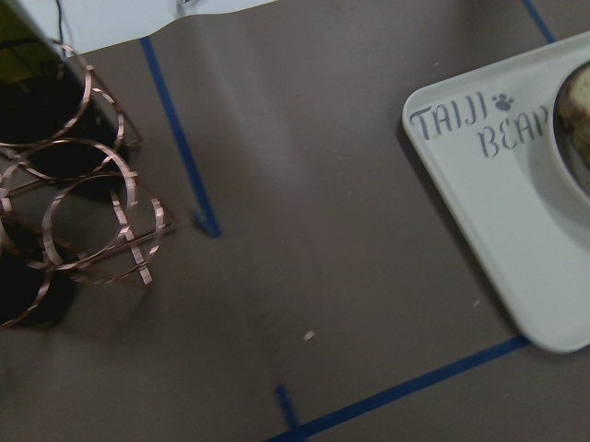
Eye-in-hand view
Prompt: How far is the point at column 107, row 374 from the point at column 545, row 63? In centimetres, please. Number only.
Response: 50.3

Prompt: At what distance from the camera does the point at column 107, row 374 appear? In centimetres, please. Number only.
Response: 34.0

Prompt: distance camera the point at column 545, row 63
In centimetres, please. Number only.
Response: 43.6

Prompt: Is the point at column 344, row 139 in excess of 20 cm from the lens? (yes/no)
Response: Yes.

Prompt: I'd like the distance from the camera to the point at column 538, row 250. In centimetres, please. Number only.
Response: 37.6

